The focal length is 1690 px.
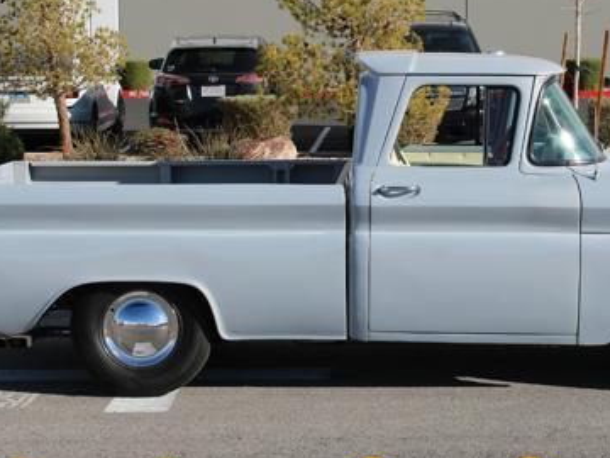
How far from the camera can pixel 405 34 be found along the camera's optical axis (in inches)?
787

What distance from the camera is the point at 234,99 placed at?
74.7 feet

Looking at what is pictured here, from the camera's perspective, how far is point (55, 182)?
32.2 ft

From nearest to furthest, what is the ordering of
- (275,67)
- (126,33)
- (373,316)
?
(373,316), (275,67), (126,33)

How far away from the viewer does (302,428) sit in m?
8.45

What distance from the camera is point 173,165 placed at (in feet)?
34.2

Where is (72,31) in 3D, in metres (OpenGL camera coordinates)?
(-3.03, 2.57, -22.12)

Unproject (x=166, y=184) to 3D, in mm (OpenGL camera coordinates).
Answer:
(-793, 258, -9752)

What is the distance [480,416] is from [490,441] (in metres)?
0.50

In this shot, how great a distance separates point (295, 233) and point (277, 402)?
0.93 metres

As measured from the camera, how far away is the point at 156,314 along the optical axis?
8.94 metres

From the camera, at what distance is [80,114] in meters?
24.4

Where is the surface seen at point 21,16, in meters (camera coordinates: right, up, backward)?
(-3.67, 2.76, -22.06)

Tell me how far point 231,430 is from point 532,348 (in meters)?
2.47

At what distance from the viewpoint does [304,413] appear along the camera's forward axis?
28.8 ft

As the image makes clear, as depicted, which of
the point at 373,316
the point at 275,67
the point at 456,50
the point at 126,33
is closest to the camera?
the point at 373,316

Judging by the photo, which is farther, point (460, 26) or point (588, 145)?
point (460, 26)

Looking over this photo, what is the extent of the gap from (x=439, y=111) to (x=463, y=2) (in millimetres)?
29956

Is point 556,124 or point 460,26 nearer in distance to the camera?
point 556,124

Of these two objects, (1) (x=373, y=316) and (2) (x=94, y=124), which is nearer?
(1) (x=373, y=316)

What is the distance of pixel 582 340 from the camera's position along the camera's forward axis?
28.7 feet

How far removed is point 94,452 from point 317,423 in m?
1.17

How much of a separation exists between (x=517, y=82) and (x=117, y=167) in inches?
112
